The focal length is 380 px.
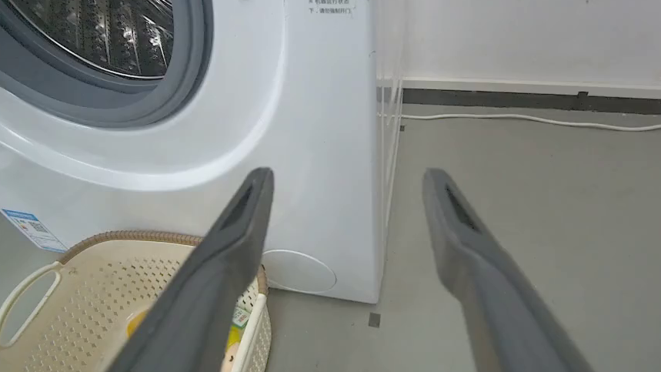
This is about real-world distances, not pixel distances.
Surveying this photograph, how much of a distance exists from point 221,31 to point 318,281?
355mm

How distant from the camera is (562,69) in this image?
0.763m

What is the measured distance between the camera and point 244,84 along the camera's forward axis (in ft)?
1.099

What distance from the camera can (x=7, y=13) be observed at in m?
0.422

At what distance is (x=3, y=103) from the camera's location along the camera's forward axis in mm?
435

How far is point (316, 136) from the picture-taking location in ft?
1.103

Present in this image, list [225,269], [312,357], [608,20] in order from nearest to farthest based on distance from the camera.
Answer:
[225,269]
[312,357]
[608,20]

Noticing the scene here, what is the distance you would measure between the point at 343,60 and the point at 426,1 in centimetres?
56.3

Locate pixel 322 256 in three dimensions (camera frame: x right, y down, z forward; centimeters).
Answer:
(-1.0, 8.9, 48.4)

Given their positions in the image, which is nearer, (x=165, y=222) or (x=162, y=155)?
(x=162, y=155)

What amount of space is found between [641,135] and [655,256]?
30.4cm

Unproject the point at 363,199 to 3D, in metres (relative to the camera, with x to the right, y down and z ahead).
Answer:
(0.033, 0.013, 0.385)

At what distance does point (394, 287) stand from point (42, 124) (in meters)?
0.530

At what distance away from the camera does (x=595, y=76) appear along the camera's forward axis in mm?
756

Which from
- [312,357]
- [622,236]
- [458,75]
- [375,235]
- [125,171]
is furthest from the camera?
[458,75]

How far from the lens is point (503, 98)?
0.838m

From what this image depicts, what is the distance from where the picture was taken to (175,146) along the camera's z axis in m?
0.418

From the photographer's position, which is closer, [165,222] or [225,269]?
[225,269]

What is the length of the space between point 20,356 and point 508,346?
585 millimetres

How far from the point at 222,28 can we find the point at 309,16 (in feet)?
0.288

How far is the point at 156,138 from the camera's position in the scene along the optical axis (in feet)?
1.368

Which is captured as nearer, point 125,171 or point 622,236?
point 125,171

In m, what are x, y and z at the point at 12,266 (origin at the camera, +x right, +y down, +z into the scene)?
(-0.593, 0.151, 0.703)
